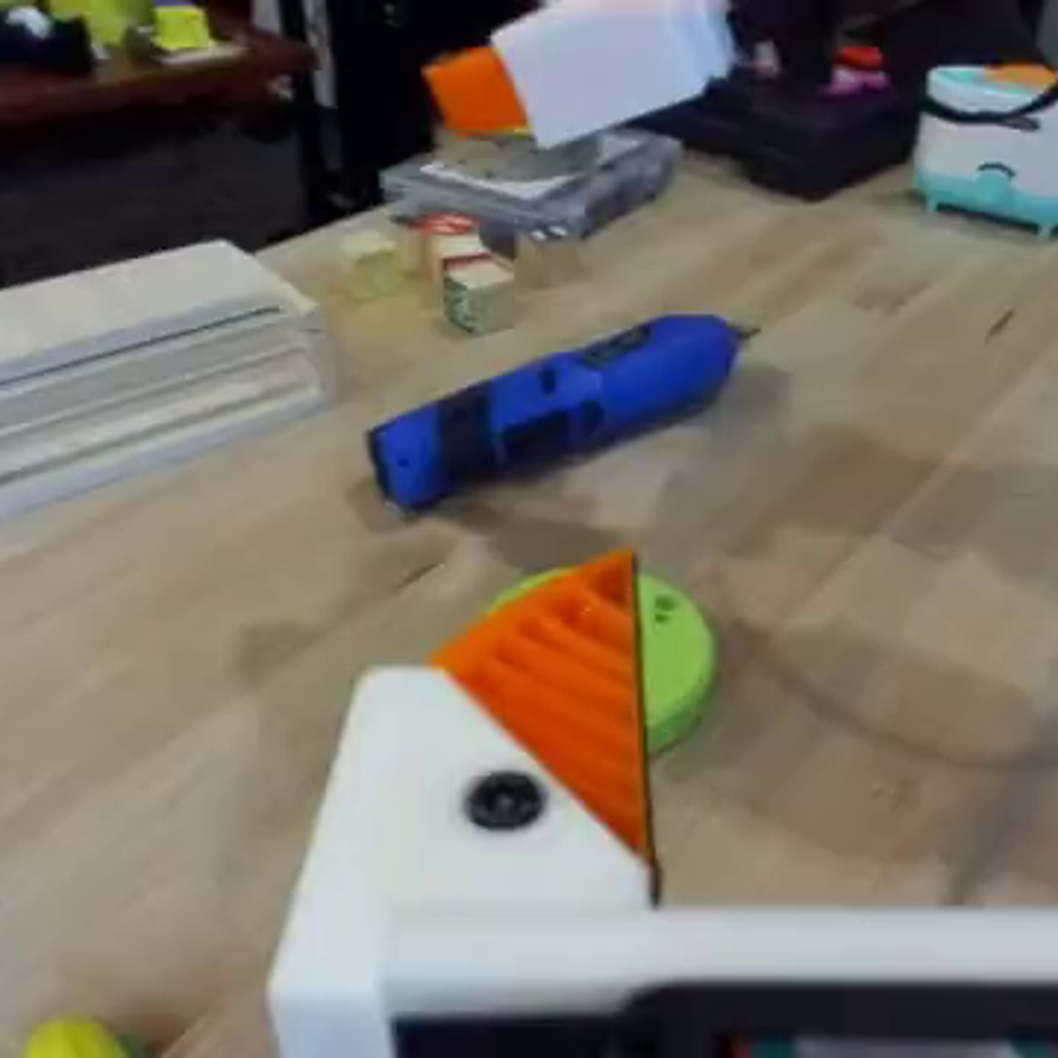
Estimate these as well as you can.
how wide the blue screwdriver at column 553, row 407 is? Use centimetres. 4.7 centimetres
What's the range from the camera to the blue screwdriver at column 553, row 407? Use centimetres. 49.7 centimetres
